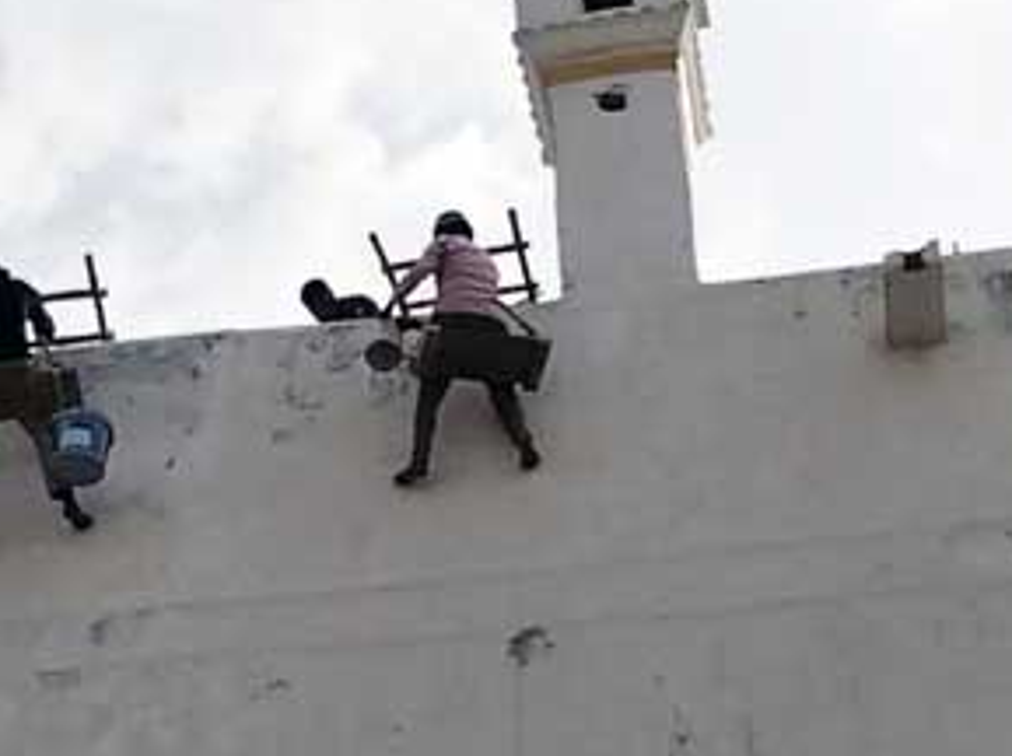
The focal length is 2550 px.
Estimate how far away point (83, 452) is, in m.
10.914
